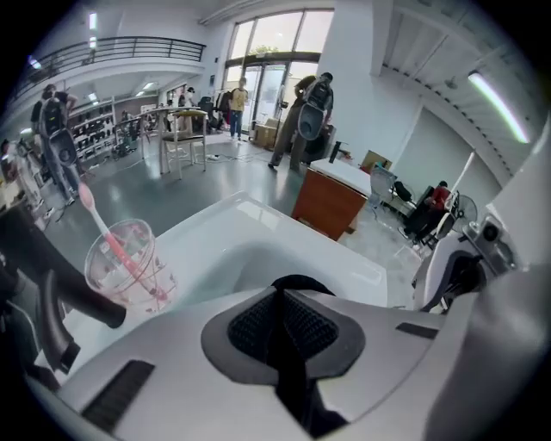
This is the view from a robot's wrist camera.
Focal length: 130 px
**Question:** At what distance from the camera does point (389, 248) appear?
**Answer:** 152.3cm

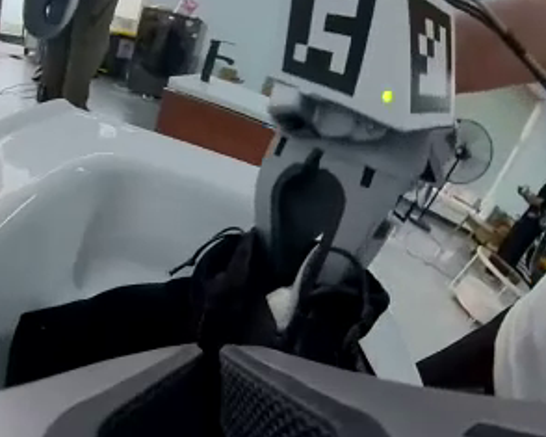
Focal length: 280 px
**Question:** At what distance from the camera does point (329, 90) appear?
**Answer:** 12.6cm

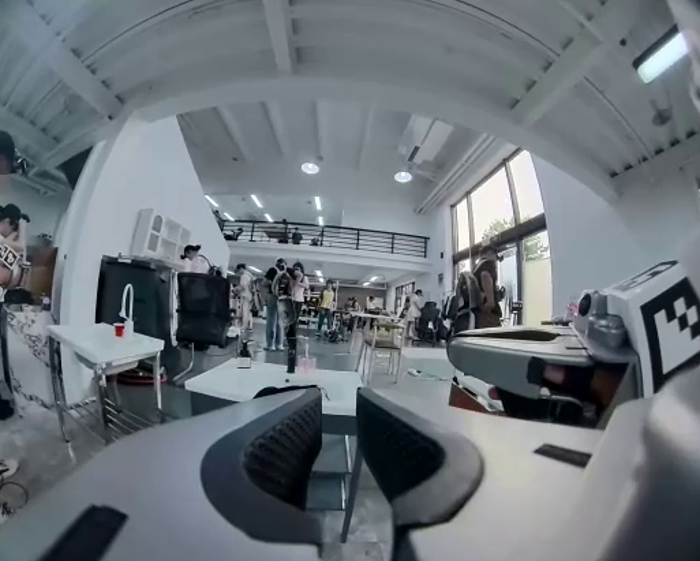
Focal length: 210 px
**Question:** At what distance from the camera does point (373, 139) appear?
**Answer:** 491.4cm

